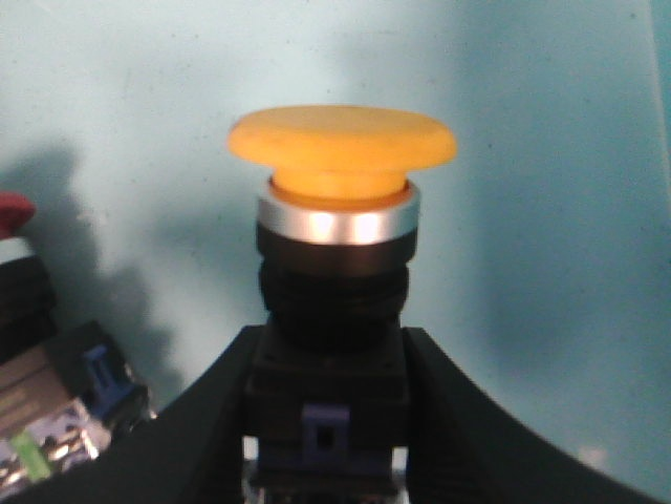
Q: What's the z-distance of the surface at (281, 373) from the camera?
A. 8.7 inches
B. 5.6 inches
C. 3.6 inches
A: C. 3.6 inches
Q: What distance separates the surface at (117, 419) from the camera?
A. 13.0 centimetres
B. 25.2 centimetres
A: A. 13.0 centimetres
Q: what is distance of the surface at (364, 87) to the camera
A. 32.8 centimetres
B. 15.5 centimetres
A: B. 15.5 centimetres
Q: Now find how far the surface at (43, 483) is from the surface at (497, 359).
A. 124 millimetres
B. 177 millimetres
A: A. 124 millimetres
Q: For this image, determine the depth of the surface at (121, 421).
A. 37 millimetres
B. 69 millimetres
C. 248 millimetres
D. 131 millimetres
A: D. 131 millimetres
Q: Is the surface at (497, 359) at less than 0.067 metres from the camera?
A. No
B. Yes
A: A. No
